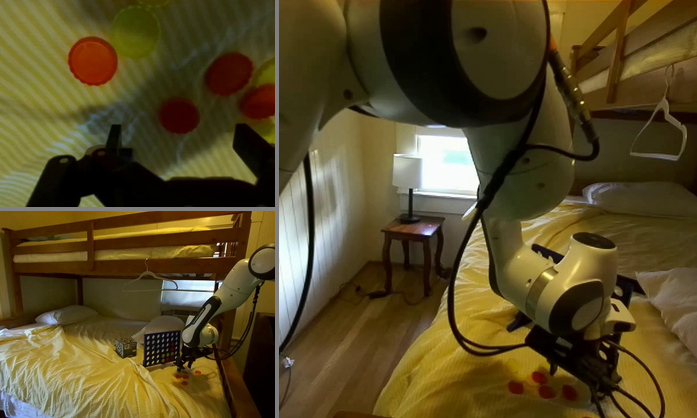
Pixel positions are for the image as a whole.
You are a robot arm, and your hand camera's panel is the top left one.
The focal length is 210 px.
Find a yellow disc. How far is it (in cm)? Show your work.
Position in the image: (135, 32)
Edges: (111, 31), (159, 33)
Span in the image = sqrt((159 - 111)**2 + (33 - 31)**2) = 48 px
Real span ~ 3.0 cm
Depth = focal length * real span / span in the image = 210 * 3.0 / 48 = 13.1 cm
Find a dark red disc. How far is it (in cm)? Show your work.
Position in the image: (179, 116)
Edges: (158, 116), (199, 116)
Span in the image = 199 - 158 = 41 px
Real span ~ 3.2 cm
Depth = focal length * real span / span in the image = 210 * 3.2 / 41 = 16.4 cm
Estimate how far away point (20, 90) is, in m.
0.151
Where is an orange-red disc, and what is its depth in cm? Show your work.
Position in the image: (92, 61)
Edges: (73, 45), (112, 76)
Span in the image = sqrt((112 - 73)**2 + (76 - 45)**2) = 50 px
Real span ~ 3.2 cm
Depth = focal length * real span / span in the image = 210 * 3.2 / 50 = 13.4 cm
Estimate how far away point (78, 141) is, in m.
0.175
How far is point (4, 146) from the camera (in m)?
0.172
